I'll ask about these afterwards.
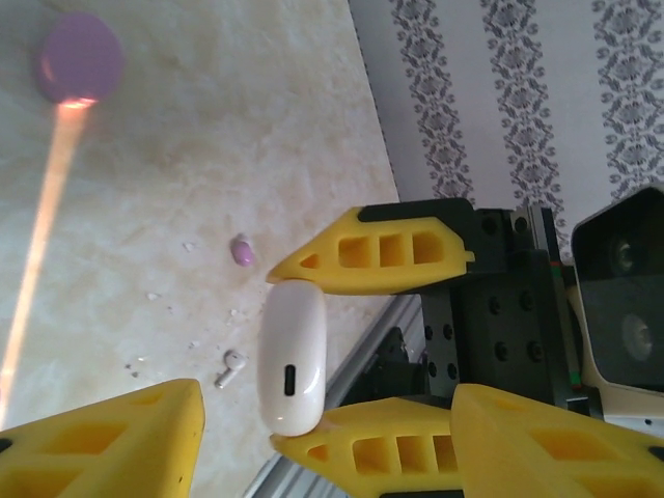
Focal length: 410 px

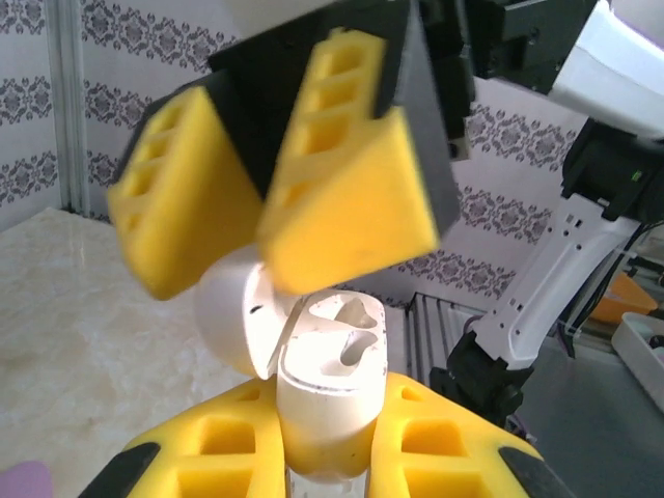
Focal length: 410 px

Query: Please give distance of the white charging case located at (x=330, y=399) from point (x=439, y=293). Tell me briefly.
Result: Somewhere around 31.2 in.
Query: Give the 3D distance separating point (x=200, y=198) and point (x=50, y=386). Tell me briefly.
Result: Looks like 18.8 in.
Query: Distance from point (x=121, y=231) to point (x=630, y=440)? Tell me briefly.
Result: Roughly 30.6 in in a straight line.
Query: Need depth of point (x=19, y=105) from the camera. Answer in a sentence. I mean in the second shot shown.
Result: The camera is 26.2 in from point (x=19, y=105).
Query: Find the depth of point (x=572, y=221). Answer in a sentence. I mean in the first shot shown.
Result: That's 25.8 in.
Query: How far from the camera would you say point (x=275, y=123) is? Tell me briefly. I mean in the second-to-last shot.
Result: 17.3 in from the camera.
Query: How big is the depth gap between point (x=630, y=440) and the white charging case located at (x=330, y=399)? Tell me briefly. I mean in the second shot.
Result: Roughly 21.4 in.
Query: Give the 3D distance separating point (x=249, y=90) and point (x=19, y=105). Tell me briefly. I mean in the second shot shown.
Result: Just about 28.8 in.
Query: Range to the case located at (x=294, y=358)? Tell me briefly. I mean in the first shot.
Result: 4.4 in or so.
